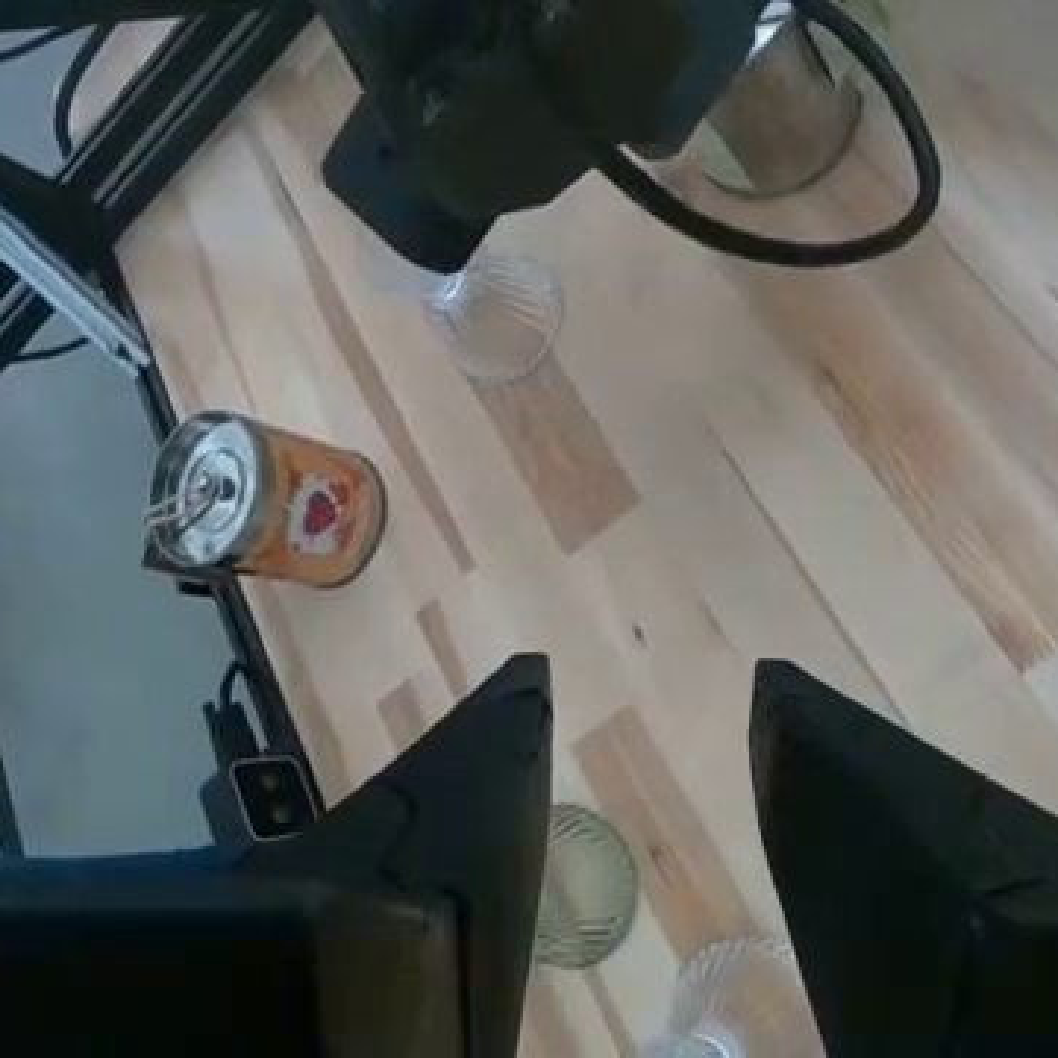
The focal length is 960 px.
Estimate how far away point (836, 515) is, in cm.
38.9
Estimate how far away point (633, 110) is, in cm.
24.5
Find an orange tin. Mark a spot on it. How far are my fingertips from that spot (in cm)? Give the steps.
Where the fingertips would meet: at (657, 698), depth: about 10.9 cm
Orange tin: at (260, 504), depth: about 44.2 cm
Forward = object depth - fingertip depth = 44.2 - 10.9 = 33.3 cm
Right of the fingertips: about -15.2 cm
Down from the fingertips: about -3.3 cm
Straight-line distance = sqrt(forward^2 + right^2 + down^2) = sqrt(33.3^2 + (-15.2)^2 + (-3.3)^2) = 36.8 cm
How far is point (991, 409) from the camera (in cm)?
36.7
